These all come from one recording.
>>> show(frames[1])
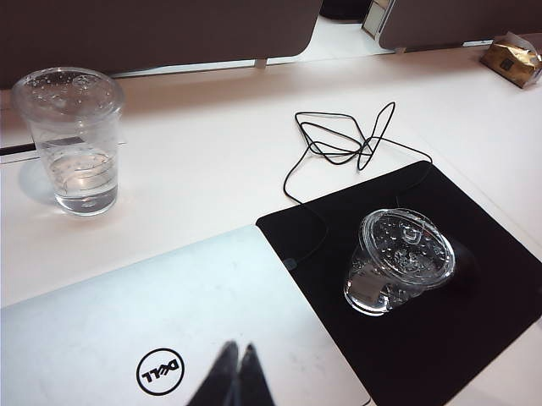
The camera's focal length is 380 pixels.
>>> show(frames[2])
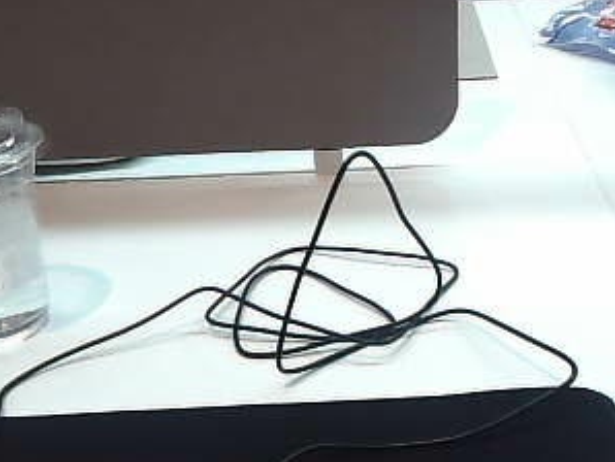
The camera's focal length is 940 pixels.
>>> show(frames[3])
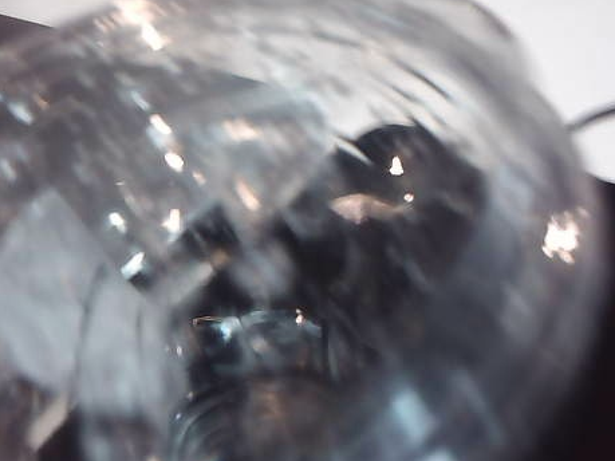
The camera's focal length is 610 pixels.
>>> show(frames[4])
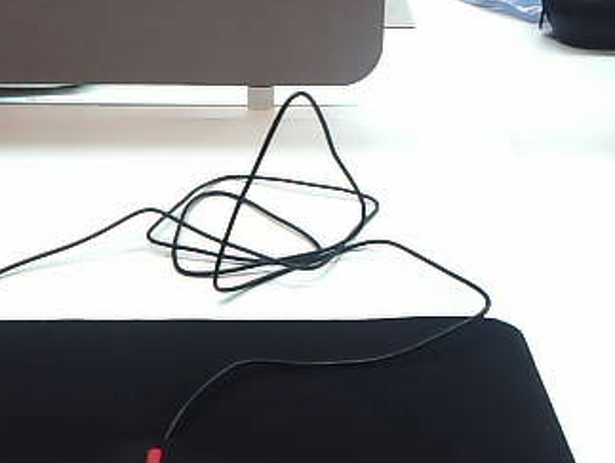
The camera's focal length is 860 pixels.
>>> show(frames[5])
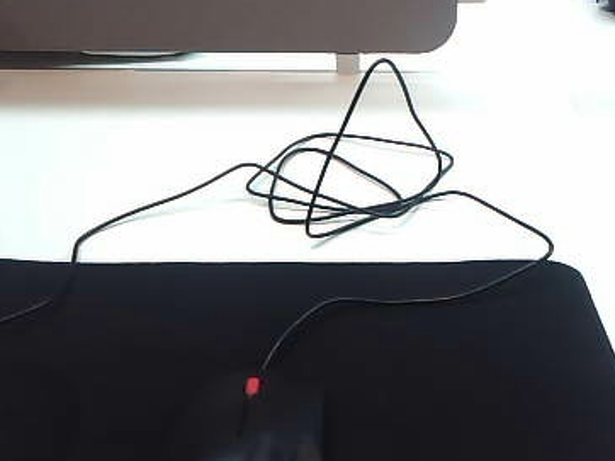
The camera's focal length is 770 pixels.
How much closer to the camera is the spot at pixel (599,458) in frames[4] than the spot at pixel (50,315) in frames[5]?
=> 56 millimetres
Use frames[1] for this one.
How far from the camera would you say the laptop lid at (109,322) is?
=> about 358 millimetres
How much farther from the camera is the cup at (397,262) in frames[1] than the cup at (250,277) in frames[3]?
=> 174 millimetres
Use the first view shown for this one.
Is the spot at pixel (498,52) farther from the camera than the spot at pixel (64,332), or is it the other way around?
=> the spot at pixel (498,52)
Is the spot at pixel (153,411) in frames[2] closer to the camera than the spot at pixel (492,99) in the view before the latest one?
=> yes
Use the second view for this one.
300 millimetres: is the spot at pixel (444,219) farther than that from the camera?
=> yes
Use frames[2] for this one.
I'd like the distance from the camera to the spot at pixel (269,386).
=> about 451 millimetres
